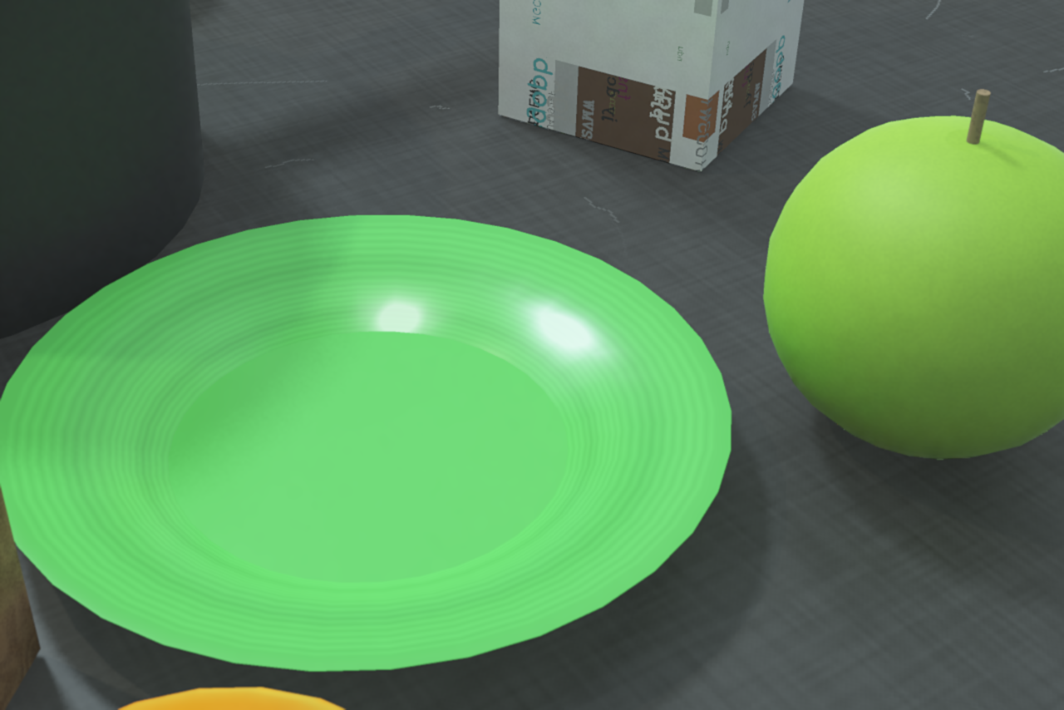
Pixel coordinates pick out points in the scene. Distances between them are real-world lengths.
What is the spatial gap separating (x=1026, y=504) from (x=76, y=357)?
0.639 feet

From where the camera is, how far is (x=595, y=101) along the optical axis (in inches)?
16.01

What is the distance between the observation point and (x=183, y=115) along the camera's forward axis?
0.362 metres

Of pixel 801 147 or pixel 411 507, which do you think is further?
pixel 801 147

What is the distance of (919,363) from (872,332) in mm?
10

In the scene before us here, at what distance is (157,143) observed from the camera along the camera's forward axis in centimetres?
34.9

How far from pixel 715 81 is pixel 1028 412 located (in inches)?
5.87

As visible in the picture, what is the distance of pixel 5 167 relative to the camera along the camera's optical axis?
31.0 cm

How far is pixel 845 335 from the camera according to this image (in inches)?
10.73

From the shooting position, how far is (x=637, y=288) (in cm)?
32.4

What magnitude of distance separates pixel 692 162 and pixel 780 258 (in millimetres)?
117

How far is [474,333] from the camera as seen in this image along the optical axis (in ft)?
1.071

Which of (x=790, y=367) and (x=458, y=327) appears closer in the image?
(x=790, y=367)

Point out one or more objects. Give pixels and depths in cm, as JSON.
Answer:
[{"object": "plate", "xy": [361, 442], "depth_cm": 29.7}]

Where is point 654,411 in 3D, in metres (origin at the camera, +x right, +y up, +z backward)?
(0.025, -0.011, -0.294)

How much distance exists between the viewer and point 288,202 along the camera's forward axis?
0.383 m

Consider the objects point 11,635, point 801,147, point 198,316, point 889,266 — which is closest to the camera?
point 11,635

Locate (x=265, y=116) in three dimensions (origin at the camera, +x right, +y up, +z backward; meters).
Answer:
(-0.077, 0.069, -0.423)
